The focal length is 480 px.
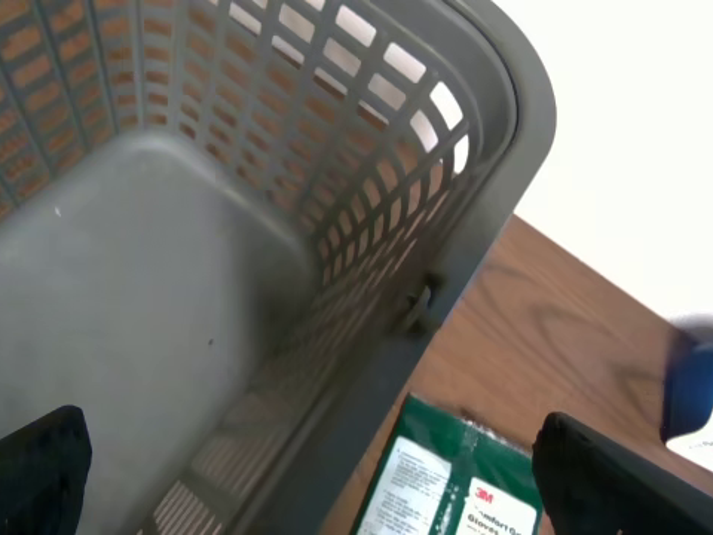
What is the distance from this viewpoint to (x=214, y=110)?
0.399m

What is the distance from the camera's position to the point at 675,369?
577mm

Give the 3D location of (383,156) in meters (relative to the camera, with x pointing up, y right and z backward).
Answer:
(0.075, 0.018, -0.330)

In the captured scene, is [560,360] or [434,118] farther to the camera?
[560,360]

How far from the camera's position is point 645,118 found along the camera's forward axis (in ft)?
1.457

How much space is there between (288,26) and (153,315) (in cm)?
25.1

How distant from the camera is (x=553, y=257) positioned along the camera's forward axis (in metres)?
0.584

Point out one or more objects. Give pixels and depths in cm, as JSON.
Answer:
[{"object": "basket", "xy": [459, 193], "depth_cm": 22.3}]

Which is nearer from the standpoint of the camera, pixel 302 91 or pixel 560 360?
pixel 302 91

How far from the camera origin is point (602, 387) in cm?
53.6

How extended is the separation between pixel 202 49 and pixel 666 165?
421mm

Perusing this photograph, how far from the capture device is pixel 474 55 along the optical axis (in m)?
0.248

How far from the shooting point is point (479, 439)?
0.438 meters

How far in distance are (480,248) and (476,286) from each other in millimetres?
351

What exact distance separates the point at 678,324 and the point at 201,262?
1.822 ft

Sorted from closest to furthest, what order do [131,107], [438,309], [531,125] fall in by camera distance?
1. [438,309]
2. [531,125]
3. [131,107]

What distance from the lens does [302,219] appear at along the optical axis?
1.466ft

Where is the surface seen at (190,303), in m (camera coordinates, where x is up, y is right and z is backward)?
(-0.032, -0.145, -0.410)
